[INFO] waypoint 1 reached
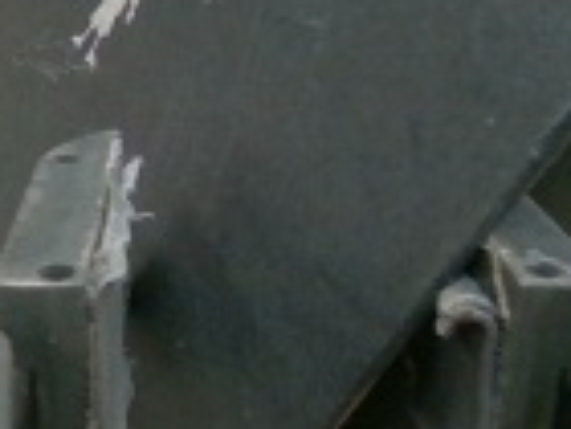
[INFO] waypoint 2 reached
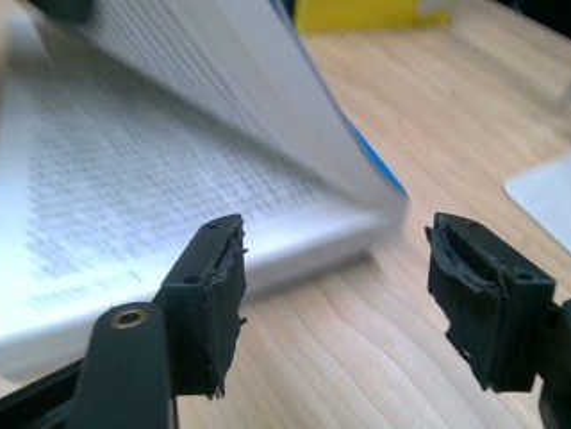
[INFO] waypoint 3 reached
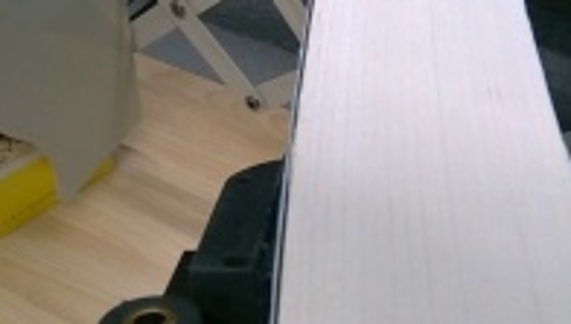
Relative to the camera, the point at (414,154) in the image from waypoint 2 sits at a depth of 24.6 centimeters.
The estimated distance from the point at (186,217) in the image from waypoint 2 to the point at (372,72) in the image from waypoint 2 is 20.0 centimeters.
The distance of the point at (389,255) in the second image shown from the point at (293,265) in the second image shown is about 5.4 centimeters.
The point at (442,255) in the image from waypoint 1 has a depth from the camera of 8.3 centimeters.
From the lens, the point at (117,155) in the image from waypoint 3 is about 39.1 centimeters away.
